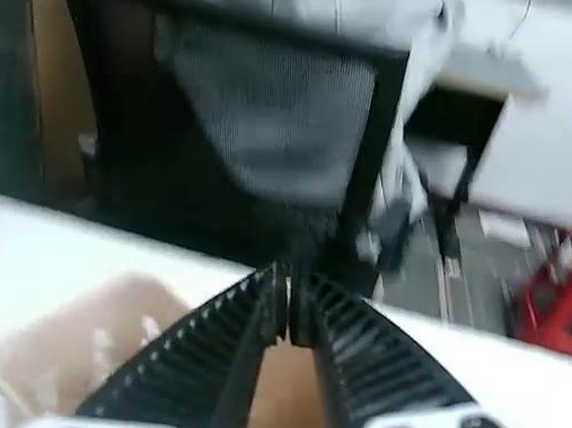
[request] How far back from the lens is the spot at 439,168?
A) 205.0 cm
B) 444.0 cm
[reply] A
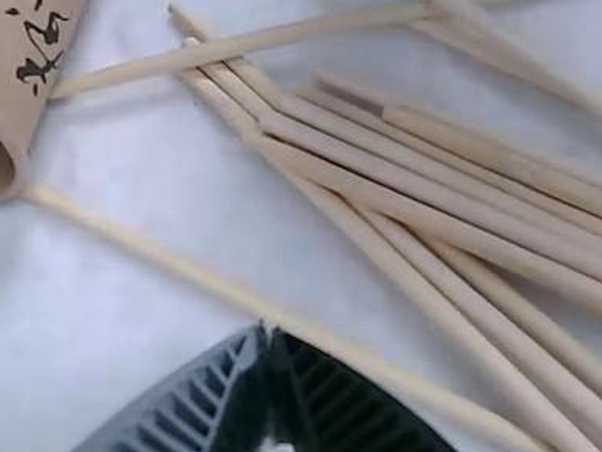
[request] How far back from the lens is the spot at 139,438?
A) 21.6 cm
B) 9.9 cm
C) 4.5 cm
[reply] B
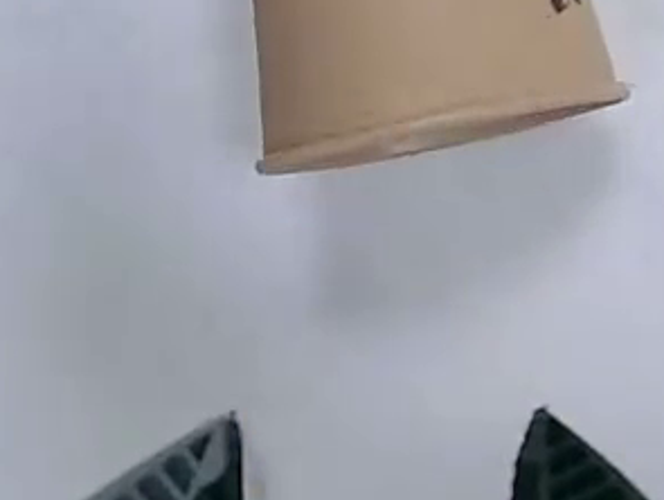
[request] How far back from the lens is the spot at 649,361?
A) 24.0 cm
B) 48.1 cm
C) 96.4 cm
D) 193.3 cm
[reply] A
